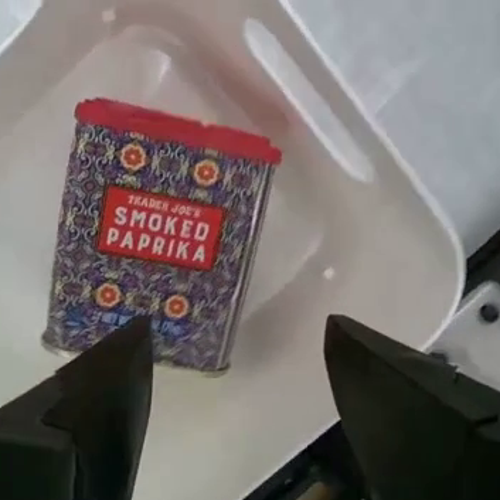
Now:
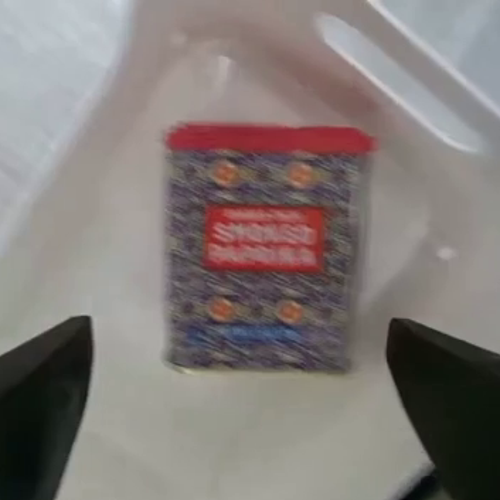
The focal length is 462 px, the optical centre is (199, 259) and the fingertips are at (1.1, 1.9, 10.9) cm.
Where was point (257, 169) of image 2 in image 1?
[165, 158]
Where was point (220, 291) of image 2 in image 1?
[109, 275]
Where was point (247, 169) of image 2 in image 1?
[155, 156]
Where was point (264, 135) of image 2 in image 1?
[177, 126]
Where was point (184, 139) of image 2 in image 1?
[97, 115]
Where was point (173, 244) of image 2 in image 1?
[69, 220]
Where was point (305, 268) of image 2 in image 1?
[197, 265]
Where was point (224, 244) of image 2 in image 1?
[121, 229]
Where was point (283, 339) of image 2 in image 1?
[167, 333]
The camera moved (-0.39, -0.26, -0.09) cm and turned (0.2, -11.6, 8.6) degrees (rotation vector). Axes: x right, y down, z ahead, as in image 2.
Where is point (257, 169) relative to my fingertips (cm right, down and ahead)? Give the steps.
In image 1: (165, 158)
Lens distortion: small
Corrected for the turn = (165, 158) rotated by (-0.2, 11.6, -8.6) degrees = (244, 159)
Shift in x = 244 − 257 = -13 px
Pixels from centre = 244 − 199 = 45 px
Depth = (focal length × move right − pixels from centre × move ahead) ÷ shift = (462 × (-0.39) − 45 × (-0.09)) ÷ (-13) = (-180.18 − (-4.05)) ÷ (-13) = -176.13 ÷ (-13) = 13.5 cm
Right of the camera = (x − centre x) × depth ÷ focal length = (257 − 199) × 13.5 ÷ 462 = 1.7 cm
Down from the camera = (y − centre y) × depth ÷ focal length = (169 − 259) × 13.5 ÷ 462 = -2.6 cm
From the fingertips = (right, down, depth) − fingertips = (1.7, -2.6, 13.5) − (1.1, 1.9, 10.9) = (0.6, -4.5, 2.6) cm
Would the fingertips close on that exact spot? no
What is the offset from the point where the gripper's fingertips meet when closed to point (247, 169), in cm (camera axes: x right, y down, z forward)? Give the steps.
In image 1: (155, 156)
Lens distortion: small
Corrected for the turn = (155, 156) rotated by (-0.2, 11.6, -8.6) degrees = (234, 159)
Shift in x = 234 − 247 = -13 px
Pixels from centre = 234 − 199 = 35 px
Depth = (focal length × move right − pixels from centre × move ahead) ÷ shift = (462 × (-0.39) − 35 × (-0.09)) ÷ (-13) = (-180.18 − (-3.15)) ÷ (-13) = -177.03 ÷ (-13) = 13.6 cm
Right of the camera = (x − centre x) × depth ÷ focal length = (247 − 199) × 13.6 ÷ 462 = 1.4 cm
Down from the camera = (y − centre y) × depth ÷ focal length = (169 − 259) × 13.6 ÷ 462 = -2.6 cm
From the fingertips = (right, down, depth) − fingertips = (1.4, -2.6, 13.6) − (1.1, 1.9, 10.9) = (0.3, -4.5, 2.7) cm
Would the fingertips close on that exact spot? no
